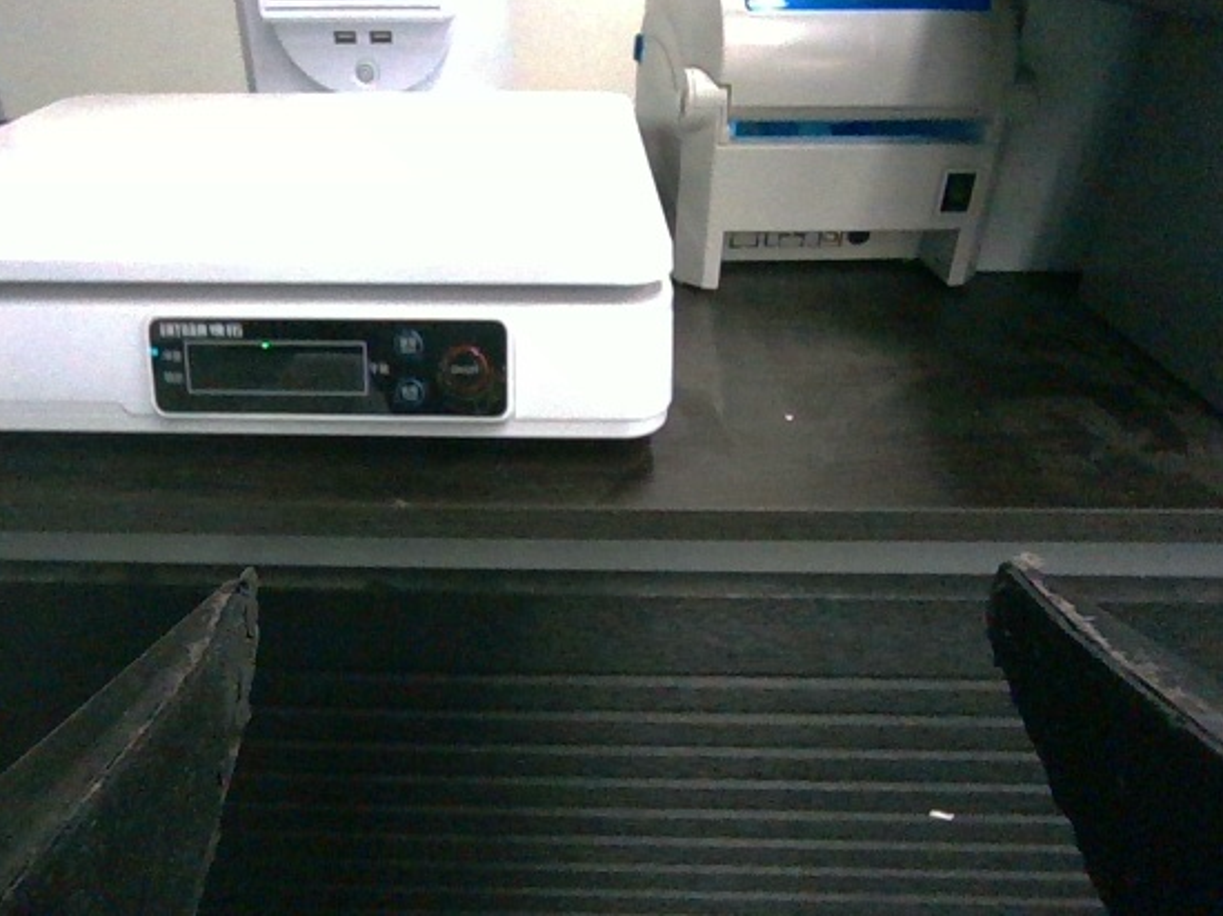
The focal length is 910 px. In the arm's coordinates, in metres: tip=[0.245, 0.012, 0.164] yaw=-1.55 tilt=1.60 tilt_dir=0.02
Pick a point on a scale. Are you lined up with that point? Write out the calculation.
Scale: pixel (150, 283)
Where the gripper would land, going straight down: below the picture
Gap right in the picture ≈ -0.152 m
Gap up in the picture ≈ 0.232 m
Picture right, in the arm's axes = (cos(yaw), sin(yaw)) = (cos(-1.55), sin(-1.55)) = (0.021, -1.000)
Picture up, in the arm's axes = (-sin(yaw), cos(yaw)) = (1.000, 0.021)
Move = gap right · picture right + gap up · picture up = -0.152 · (0.021, -1.000) + 0.232 · (1.000, 0.021) = (0.229, 0.157) m
New position = tip + move = (0.245, 0.012) + (0.229, 0.157) = (0.474, 0.169) m
Distance to move = √(0.229² + 0.157²) = 0.278 m
Lined up (within 0.02 m)? 0.278 ≥ 0.02, so no
